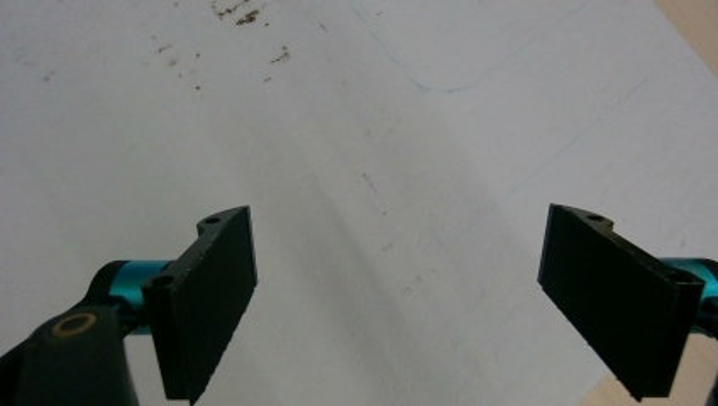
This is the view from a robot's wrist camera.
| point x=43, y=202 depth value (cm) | 20.1 |
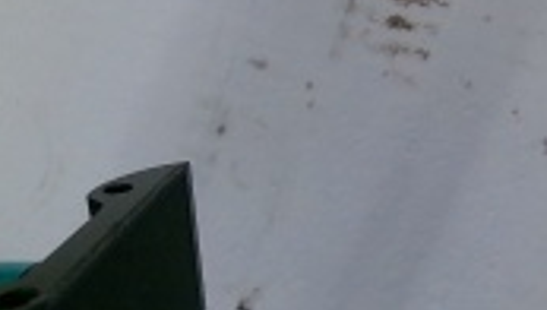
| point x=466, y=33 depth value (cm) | 27.1 |
